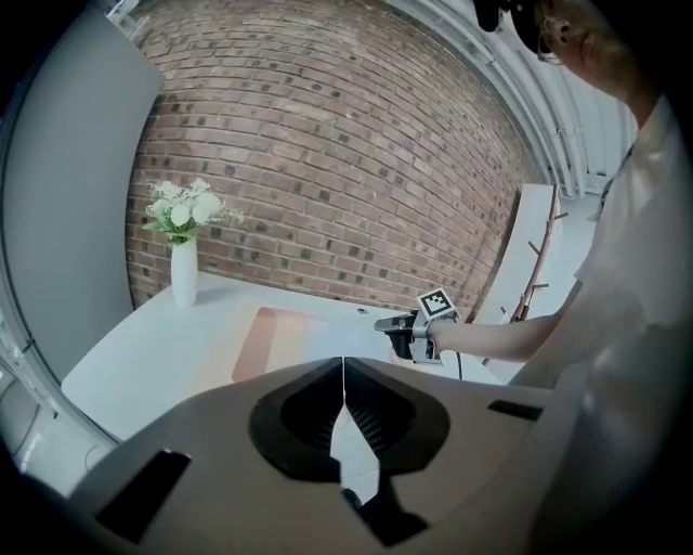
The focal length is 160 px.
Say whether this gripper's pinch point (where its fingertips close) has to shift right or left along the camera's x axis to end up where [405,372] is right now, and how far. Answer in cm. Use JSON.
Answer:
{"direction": "right", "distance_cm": 2.6}

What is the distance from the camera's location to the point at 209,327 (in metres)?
0.34

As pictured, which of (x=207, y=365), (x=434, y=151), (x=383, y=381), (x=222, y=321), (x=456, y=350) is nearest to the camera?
(x=383, y=381)

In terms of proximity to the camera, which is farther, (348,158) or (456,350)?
(348,158)

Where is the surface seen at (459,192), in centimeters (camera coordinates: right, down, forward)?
(63.7, -46.8, 72.8)

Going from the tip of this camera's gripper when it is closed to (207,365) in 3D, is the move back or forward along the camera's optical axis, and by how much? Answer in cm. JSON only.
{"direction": "forward", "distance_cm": 11.5}

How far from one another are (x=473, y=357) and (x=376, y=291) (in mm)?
575

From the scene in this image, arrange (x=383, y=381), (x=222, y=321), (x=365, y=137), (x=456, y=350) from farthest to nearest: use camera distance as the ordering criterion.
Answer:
(x=365, y=137) → (x=222, y=321) → (x=456, y=350) → (x=383, y=381)

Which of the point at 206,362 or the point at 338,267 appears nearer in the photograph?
the point at 206,362

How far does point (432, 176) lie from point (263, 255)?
85.1cm

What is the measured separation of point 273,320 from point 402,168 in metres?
0.78

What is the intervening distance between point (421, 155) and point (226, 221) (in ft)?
2.90

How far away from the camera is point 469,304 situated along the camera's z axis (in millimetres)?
1098

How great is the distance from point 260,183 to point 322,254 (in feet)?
1.19

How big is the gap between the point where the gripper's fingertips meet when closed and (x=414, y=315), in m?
0.28

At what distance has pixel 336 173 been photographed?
22.38 inches

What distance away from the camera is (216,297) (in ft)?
1.50

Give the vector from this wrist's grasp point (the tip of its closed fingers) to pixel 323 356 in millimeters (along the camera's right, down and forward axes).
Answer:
(-61, 150, 287)

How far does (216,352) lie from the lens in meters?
0.25

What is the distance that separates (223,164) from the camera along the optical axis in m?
0.45

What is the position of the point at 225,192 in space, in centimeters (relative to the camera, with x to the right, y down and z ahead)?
(-43.7, -31.7, 48.9)

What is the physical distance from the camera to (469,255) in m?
0.91

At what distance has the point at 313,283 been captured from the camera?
2.325 ft

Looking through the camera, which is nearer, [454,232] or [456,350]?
[456,350]

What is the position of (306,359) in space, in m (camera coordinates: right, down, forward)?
(-0.090, 0.200, 0.370)

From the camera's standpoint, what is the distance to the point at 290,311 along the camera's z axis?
45.3cm

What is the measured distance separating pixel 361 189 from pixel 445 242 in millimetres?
562
